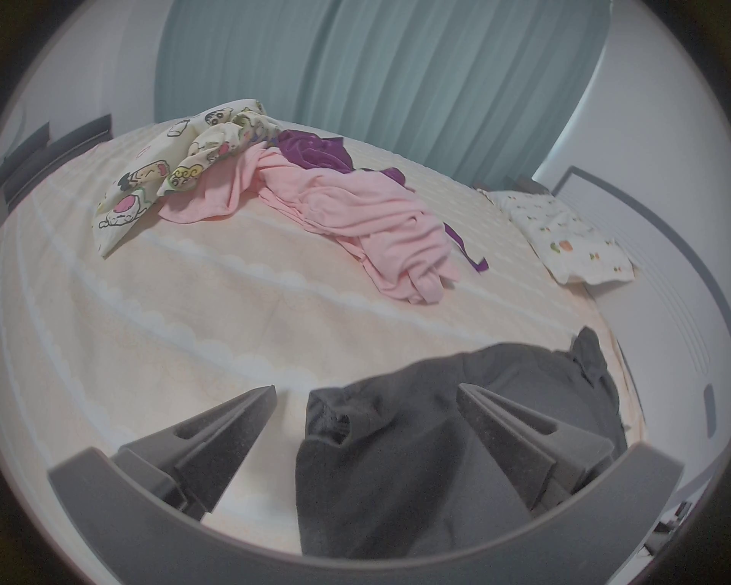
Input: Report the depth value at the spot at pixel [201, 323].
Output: 11.3cm
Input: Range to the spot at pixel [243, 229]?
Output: 18.5cm
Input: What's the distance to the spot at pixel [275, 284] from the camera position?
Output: 15.4cm
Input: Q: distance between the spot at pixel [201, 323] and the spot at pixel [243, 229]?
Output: 11.5cm
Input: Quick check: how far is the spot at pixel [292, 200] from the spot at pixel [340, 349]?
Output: 18.6cm
